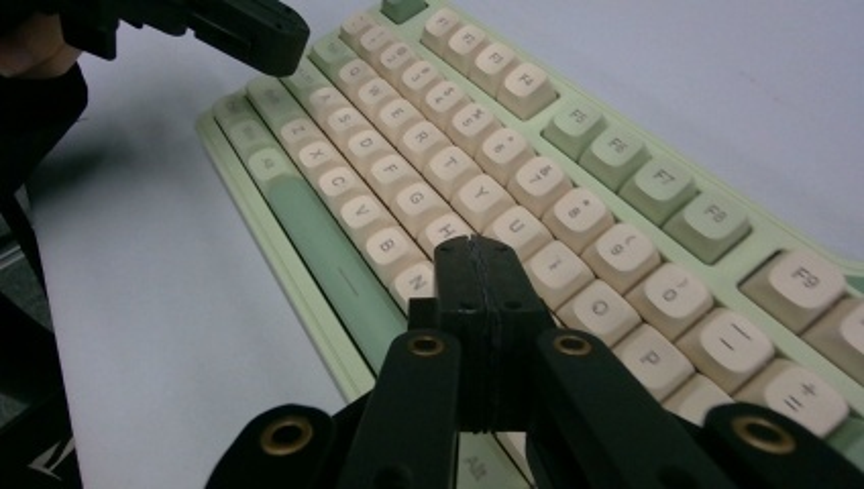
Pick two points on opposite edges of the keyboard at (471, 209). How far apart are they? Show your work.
Physical size ≈ 22.5 cm
Opposite edges: (222, 177), (834, 257)
Apparent size = sqrt((834 - 222)^2 + (257 - 177)^2) = 617 px
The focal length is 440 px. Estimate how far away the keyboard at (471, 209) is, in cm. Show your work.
Distance from the camera = focal length * physical size / apparent size = 440 * 22.5 / 617 = 16.0 cm
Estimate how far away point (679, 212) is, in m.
0.139
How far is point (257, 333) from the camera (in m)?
0.178
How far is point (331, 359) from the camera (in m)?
0.145
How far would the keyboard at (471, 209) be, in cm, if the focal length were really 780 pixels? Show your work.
Distance from the camera = focal length * physical size / apparent size = 780 * 22.5 / 617 = 28.4 cm
